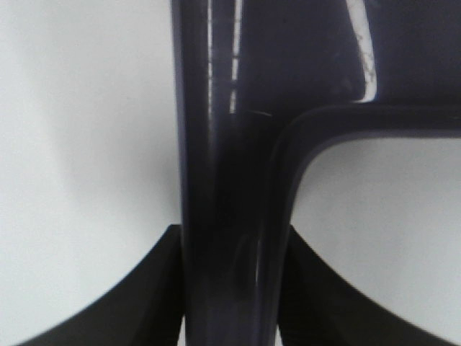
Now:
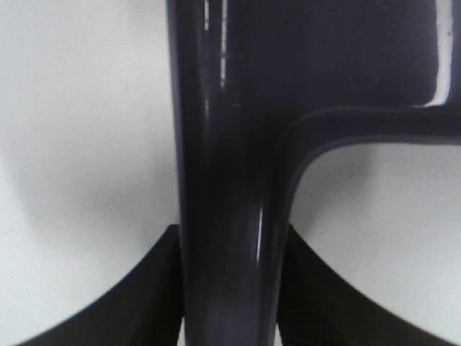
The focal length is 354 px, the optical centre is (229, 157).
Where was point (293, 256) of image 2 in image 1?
on the gripper
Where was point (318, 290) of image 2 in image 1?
on the gripper
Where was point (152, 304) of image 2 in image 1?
on the gripper
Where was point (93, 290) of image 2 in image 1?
hidden
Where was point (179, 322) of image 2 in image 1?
on the gripper
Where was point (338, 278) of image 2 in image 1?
on the gripper
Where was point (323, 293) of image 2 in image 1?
on the gripper
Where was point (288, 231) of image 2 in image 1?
on the gripper
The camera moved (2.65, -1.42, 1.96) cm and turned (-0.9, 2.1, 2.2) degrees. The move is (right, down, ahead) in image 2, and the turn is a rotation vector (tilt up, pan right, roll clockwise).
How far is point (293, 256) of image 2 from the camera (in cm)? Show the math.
Match in image 1: it moves with the camera, so can't triangulate
Estimated depth ≈ 9.5 cm
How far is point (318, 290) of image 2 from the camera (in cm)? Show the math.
Match in image 1: it moves with the camera, so can't triangulate
Estimated depth ≈ 7.9 cm
